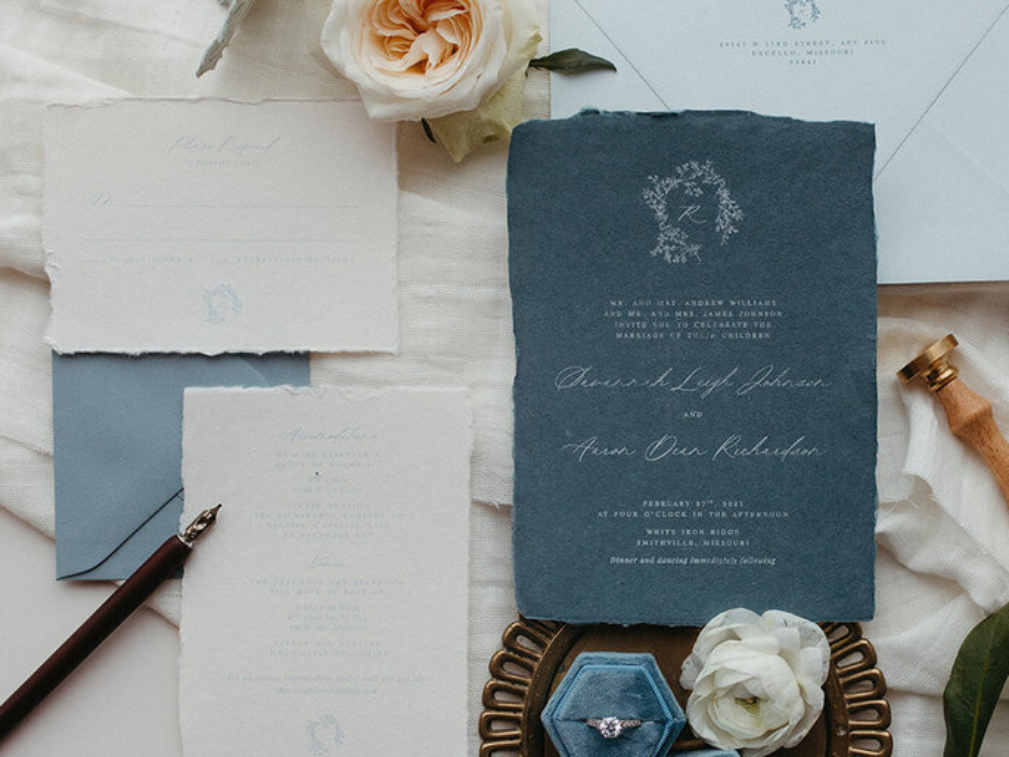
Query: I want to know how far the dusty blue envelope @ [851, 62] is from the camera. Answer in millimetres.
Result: 481 millimetres.
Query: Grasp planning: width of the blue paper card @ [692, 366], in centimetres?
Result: 12.5 centimetres.
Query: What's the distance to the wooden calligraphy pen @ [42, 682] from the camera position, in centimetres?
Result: 47.2 centimetres.
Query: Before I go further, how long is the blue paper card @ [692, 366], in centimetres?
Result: 17.8 centimetres.
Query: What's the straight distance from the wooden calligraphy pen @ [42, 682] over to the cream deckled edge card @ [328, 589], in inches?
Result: 4.1 inches.
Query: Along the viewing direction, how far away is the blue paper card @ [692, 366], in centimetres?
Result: 47.1 centimetres.
